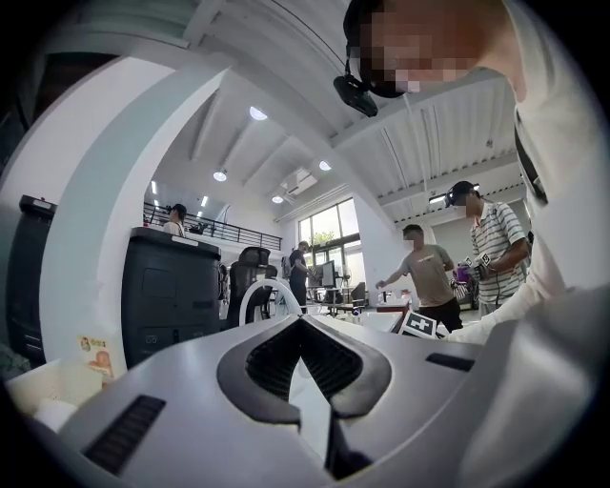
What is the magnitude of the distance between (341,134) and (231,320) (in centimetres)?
237.2

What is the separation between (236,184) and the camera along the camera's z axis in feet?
22.14

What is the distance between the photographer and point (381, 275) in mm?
4701

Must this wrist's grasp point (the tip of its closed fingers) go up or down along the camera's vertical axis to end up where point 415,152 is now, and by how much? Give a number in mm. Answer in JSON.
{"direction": "up", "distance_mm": 1532}

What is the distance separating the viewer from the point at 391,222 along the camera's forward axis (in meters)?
3.92

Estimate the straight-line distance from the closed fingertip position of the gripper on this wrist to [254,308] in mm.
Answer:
1241

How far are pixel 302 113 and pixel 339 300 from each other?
321.0cm

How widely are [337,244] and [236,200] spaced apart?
17.703ft

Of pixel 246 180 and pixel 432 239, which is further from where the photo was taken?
pixel 246 180

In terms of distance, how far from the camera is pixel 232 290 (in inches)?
41.95

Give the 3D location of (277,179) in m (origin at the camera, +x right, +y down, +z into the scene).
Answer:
(-1.263, -3.239, 6.839)

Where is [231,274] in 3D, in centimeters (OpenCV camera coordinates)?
(-56.9, 24.8, 105.9)

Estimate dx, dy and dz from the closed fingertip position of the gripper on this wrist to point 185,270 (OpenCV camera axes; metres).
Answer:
(-0.600, 0.080, 0.492)

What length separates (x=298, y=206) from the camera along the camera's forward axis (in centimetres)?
703.6

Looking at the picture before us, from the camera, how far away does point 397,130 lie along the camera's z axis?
1445mm

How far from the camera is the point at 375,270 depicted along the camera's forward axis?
4.88 metres

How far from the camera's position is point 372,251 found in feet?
16.55

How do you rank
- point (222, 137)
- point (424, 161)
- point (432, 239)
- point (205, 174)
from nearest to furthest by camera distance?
point (424, 161), point (432, 239), point (222, 137), point (205, 174)

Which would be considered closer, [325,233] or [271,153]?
[271,153]

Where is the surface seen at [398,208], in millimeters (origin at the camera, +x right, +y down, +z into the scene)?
(2654, -987, 3496)

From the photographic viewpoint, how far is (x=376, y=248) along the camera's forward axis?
4955 mm

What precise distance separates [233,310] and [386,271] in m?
5.03

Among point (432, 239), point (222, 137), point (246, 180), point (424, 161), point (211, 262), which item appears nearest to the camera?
point (211, 262)

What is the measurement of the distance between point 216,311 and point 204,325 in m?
0.11

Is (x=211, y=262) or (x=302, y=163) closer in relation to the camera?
(x=211, y=262)

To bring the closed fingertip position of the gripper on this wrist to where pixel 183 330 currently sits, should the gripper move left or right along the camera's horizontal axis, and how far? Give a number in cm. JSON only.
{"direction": "left", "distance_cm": 58.8}

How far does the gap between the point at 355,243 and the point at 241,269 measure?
5381 millimetres
